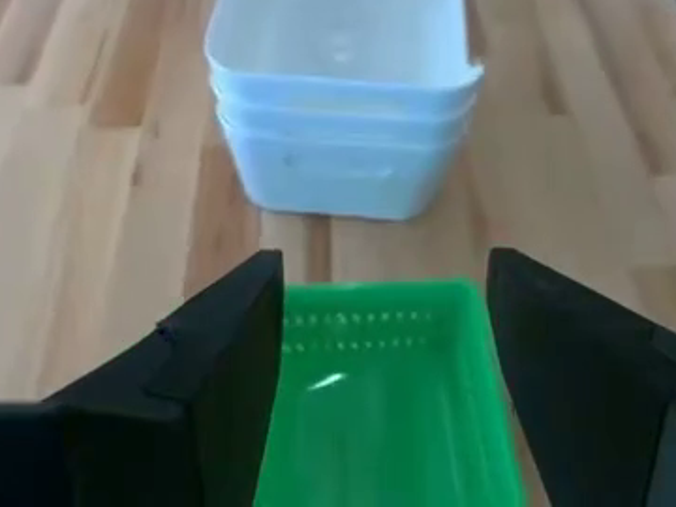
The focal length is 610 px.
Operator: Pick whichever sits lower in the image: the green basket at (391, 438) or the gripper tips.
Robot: the green basket at (391, 438)
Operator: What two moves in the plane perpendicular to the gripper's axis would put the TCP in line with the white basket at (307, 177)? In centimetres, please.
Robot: 2.9 left, 6.5 down
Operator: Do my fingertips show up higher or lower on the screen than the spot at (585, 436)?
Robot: higher
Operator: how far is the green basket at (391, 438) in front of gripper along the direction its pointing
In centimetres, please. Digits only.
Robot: 14.3
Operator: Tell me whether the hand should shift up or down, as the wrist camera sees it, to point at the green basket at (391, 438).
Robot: down
